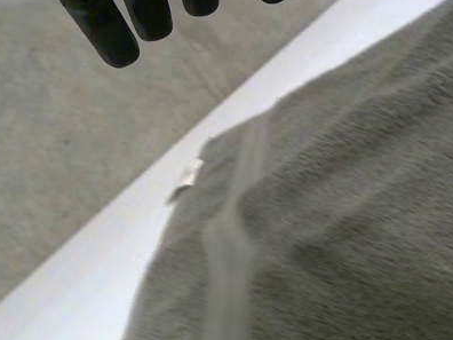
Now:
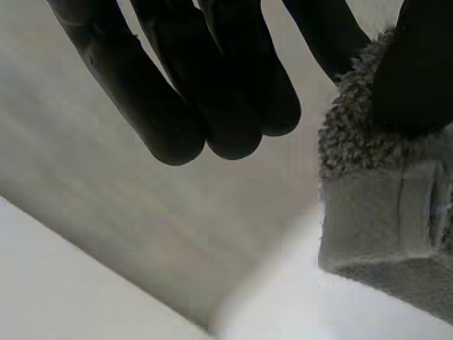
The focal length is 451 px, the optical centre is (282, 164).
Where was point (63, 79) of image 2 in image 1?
out of view
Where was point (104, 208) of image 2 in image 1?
out of view
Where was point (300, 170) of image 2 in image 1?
[36, 221]
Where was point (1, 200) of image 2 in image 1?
out of view
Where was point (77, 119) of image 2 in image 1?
out of view
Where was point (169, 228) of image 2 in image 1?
out of view
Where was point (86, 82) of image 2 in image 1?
out of view
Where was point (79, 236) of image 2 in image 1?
out of view
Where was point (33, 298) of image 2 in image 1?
out of view
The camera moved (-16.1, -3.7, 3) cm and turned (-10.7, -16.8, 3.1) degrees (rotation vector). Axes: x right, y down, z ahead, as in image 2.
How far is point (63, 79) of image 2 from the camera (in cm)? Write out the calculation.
Match in image 1: out of view, so can't triangulate
Depth by eye ≈ 51.2 cm
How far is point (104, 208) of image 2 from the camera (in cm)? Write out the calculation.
Match in image 1: out of view, so can't triangulate
Depth by eye ≈ 57.3 cm
